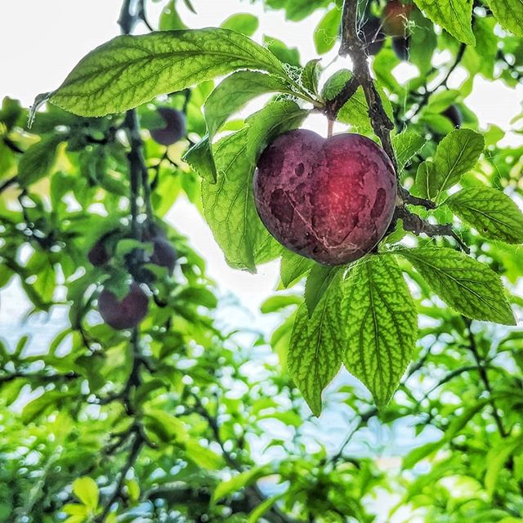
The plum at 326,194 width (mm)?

48

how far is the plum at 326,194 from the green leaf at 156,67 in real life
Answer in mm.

70

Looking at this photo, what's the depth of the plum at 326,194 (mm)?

293

